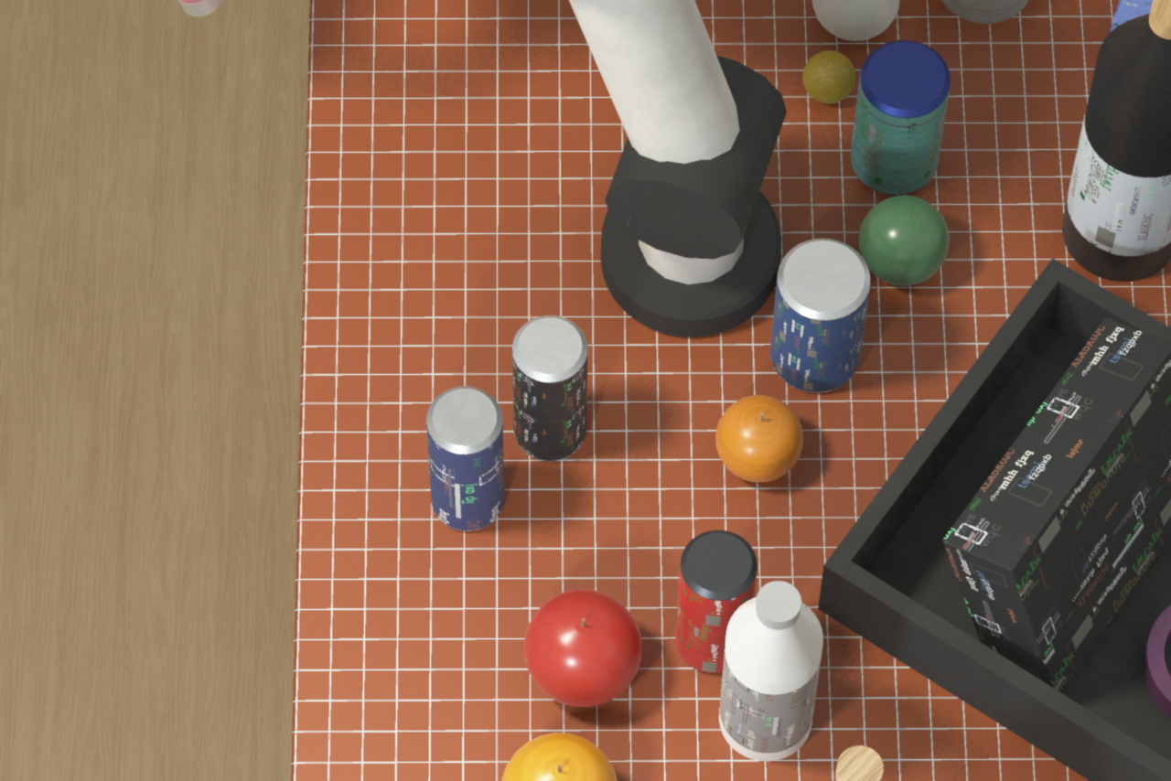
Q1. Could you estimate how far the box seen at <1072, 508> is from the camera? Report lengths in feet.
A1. Around 9.8 feet

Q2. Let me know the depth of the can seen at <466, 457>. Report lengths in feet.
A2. Around 9.9 feet

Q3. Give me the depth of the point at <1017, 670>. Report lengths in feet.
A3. Around 9.9 feet

